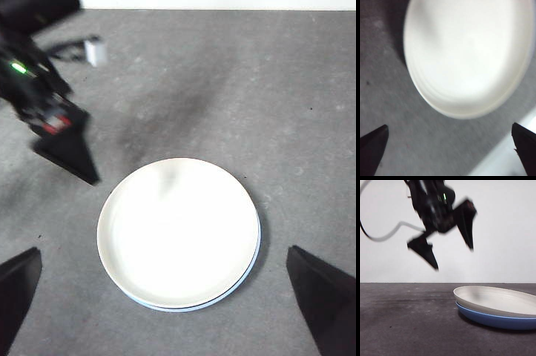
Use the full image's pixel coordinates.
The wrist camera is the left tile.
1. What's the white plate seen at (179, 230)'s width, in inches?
8.2 in.
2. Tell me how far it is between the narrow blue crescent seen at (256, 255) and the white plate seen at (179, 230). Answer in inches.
4.1 in.
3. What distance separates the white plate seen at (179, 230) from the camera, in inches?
17.5 in.
